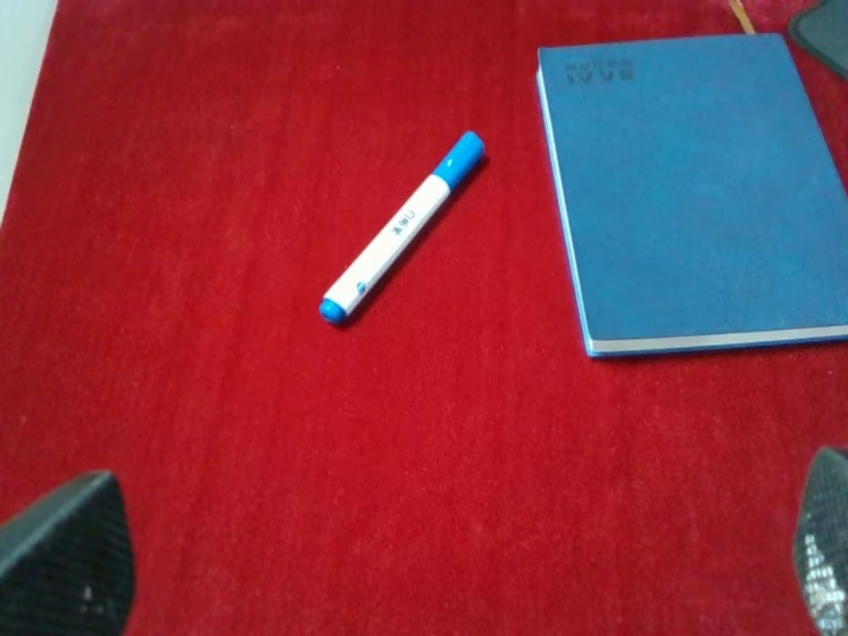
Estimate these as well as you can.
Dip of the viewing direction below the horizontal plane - 62°
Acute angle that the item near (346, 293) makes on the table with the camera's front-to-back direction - 38°
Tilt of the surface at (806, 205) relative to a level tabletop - 2°
